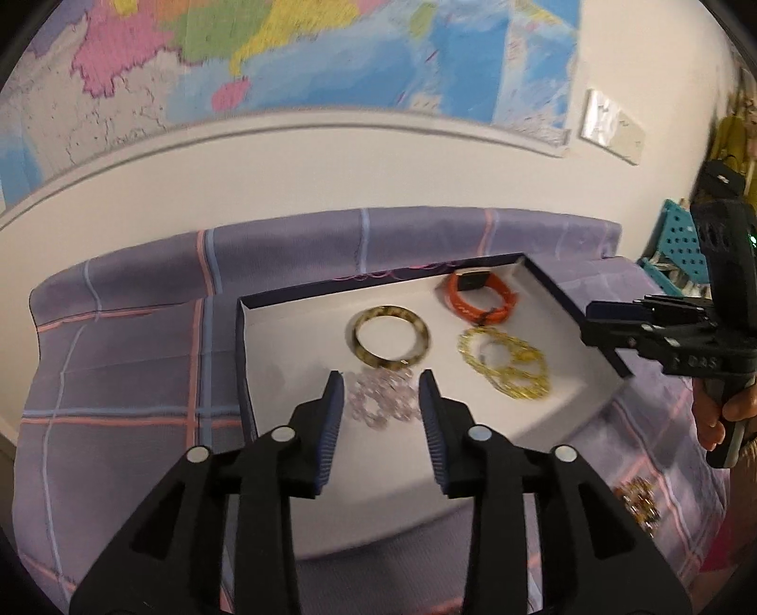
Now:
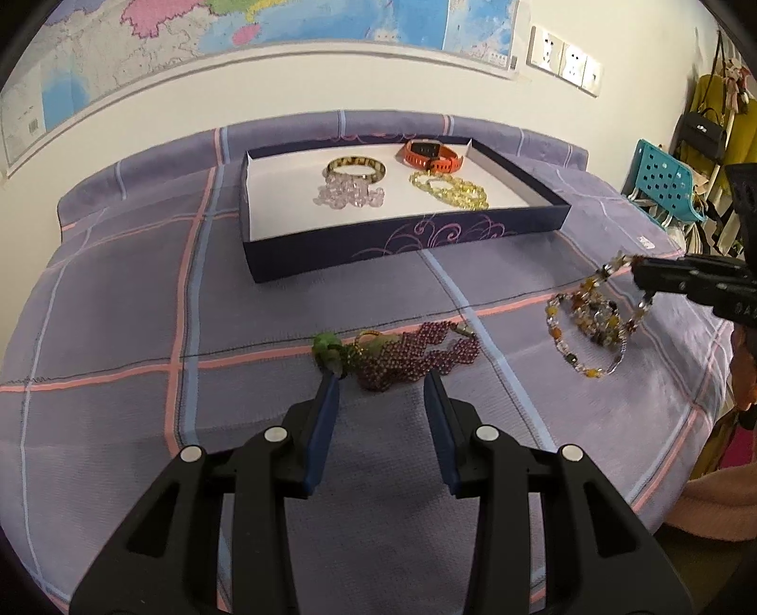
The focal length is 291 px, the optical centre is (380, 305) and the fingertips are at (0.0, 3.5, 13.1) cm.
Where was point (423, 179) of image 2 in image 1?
[475, 345]
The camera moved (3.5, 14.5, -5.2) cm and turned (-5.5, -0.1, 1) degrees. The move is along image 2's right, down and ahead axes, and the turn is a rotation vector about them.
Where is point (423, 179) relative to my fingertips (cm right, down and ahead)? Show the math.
Match in image 1: (475, 345)
Lens distortion: too large to triangulate
Estimated depth ~ 29.0 cm
Right of the camera ~ 4.6 cm
Down from the camera ~ -13.6 cm
From the fingertips = (right, down, depth) - fingertips = (4.6, -13.6, 29.0) - (0.0, 3.5, 13.1) = (4.6, -17.1, 15.9) cm
Would closing now pinch that exact spot? no
